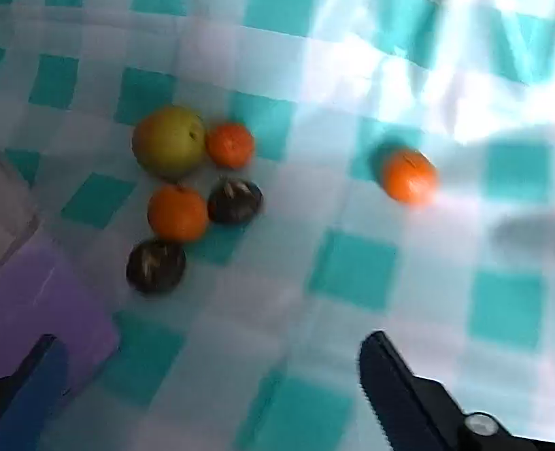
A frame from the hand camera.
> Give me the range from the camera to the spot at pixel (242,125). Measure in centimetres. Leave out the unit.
33.9
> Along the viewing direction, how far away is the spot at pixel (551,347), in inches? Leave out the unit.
8.7
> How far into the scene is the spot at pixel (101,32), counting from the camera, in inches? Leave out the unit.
13.7
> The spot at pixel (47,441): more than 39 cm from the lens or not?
no
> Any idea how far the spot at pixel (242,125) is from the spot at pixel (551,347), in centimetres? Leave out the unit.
28.7
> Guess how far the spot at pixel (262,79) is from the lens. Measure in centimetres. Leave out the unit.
33.8
